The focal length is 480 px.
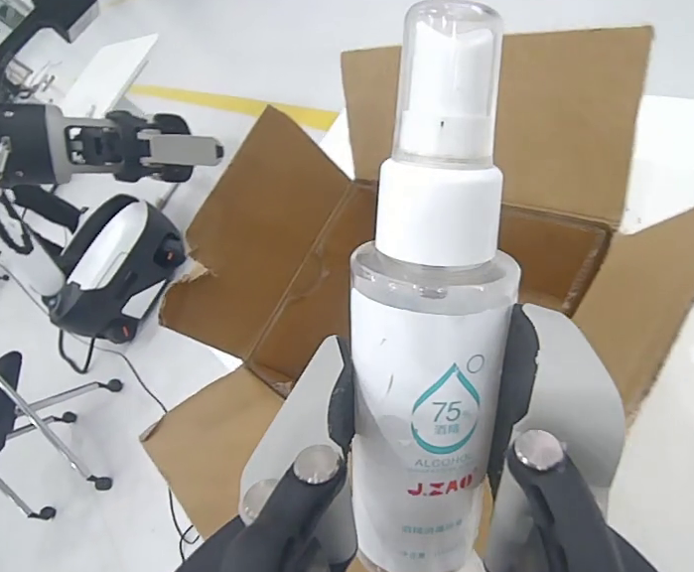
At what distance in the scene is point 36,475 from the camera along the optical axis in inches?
96.05

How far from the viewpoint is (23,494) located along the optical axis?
244.0 centimetres

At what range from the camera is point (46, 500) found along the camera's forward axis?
7.474ft

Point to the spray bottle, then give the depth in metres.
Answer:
[432, 322], 0.096 metres

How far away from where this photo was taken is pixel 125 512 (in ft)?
6.169

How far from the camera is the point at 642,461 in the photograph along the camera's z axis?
35.9cm

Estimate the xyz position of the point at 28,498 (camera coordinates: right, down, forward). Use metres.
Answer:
(-1.529, 1.015, 2.390)

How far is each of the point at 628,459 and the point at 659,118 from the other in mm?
387

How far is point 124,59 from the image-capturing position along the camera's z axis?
7.179 ft

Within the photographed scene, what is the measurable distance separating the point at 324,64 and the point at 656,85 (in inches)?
67.16

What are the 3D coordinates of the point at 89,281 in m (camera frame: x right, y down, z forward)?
(-1.081, -0.007, 2.219)

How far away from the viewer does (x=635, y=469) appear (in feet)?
1.180

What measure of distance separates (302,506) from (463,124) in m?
0.076

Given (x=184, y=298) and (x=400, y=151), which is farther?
(x=184, y=298)

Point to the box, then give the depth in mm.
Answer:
(557, 127), 330 mm

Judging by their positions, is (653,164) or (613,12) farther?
(613,12)

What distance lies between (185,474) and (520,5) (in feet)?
6.508

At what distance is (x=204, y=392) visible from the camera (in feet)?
1.630

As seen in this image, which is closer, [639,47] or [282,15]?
[639,47]
